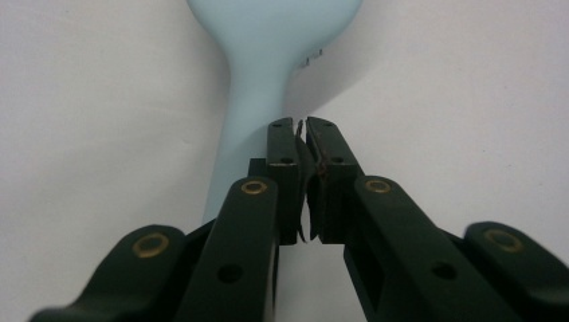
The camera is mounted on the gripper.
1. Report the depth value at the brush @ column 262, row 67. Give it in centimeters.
10.1 cm.
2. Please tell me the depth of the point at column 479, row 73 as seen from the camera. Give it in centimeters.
14.1 cm.
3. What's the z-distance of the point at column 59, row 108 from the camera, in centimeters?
13.3 cm.
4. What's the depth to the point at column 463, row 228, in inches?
5.1 in.
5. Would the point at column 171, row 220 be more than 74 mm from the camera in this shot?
Yes.
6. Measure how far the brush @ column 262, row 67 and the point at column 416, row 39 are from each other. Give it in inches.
3.5 in.
